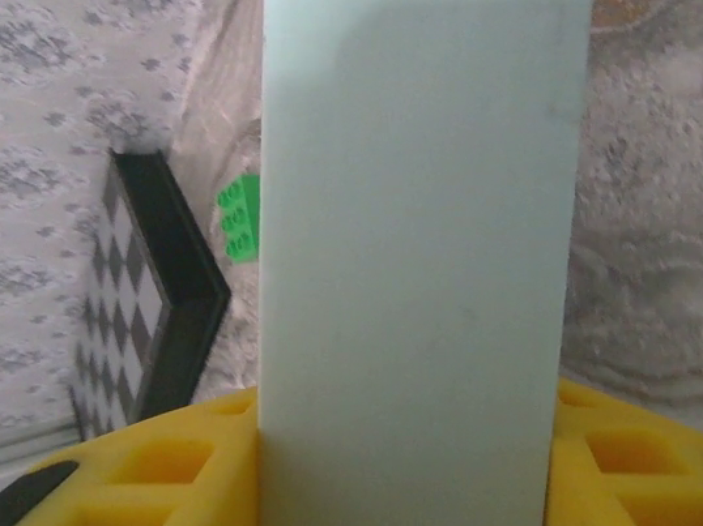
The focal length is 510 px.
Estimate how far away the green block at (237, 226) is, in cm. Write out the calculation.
Actual size ≈ 5.2 cm
Edges: (237, 175), (237, 263)
Apparent size = 263 − 175 = 88 px
Distance from the camera = focal length × actual size / apparent size = 510 × 5.2 / 88 = 30.1 cm
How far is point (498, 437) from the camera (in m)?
0.065
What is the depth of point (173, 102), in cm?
45.6
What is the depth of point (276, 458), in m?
0.068
